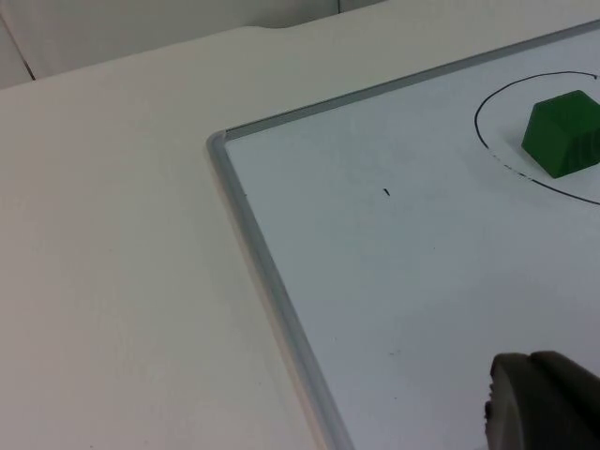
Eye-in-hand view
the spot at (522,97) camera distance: 597 mm
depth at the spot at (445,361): 410 mm
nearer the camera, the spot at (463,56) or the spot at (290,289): the spot at (290,289)
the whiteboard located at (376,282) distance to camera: 460 mm
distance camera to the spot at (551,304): 434 mm
